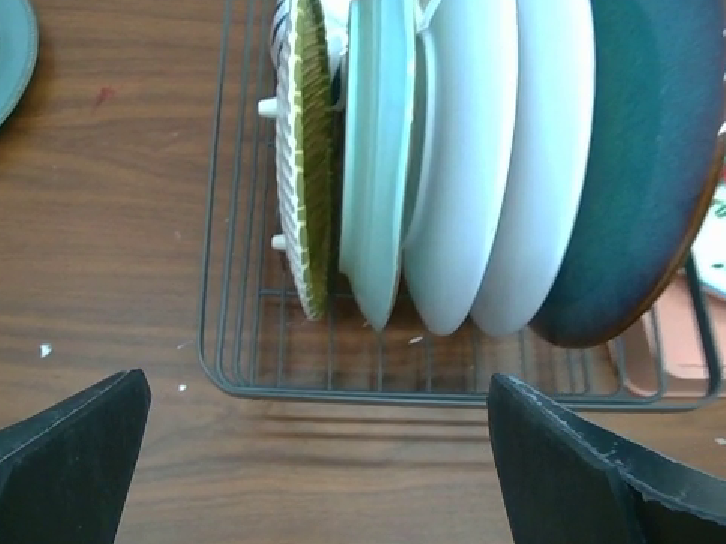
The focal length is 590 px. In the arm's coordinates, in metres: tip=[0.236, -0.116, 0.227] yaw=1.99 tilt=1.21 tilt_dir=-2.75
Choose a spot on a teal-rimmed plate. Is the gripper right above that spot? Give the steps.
Teal-rimmed plate: pixel (383, 12)
Where the gripper would land: (301, 464)
Error right in the image ≈ 0.025 m
Error up in the image ≈ 0.160 m
Image right, in the arm's axes = (cos(yaw), sin(yaw)) = (cos(1.99), sin(1.99)) = (-0.407, 0.913)
Image up, in the arm's axes = (-sin(yaw), cos(yaw)) = (-0.913, -0.407)
Move = error right · image right + error up · image up = 0.025 · (-0.407, 0.913) + 0.160 · (-0.913, -0.407) = (-0.156, -0.042) m
Target = tip + move = (0.236, -0.116) + (-0.156, -0.042) = (0.080, -0.158) m
Distance to move = √((-0.156)² + (-0.042)²) = 0.162 m
Lined up (within 0.02 m)? 0.162 ≥ 0.02, so no
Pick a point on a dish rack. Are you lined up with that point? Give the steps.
Dish rack: pixel (258, 348)
Where the gripper would land: (301, 464)
Error right in the image ≈ -0.030 m
Error up in the image ≈ 0.071 m
Image right, in the arm's axes = (cos(yaw), sin(yaw)) = (cos(1.99), sin(1.99)) = (-0.407, 0.913)
Image up, in the arm's axes = (-sin(yaw), cos(yaw)) = (-0.913, -0.407)
Move = error right · image right + error up · image up = -0.030 · (-0.407, 0.913) + 0.071 · (-0.913, -0.407) = (-0.053, -0.056) m
Target = tip + move = (0.236, -0.116) + (-0.053, -0.056) = (0.183, -0.172) m
Distance to move = √((-0.053)² + (-0.056)²) = 0.077 m
Lined up (within 0.02 m)? 0.077 ≥ 0.02, so no
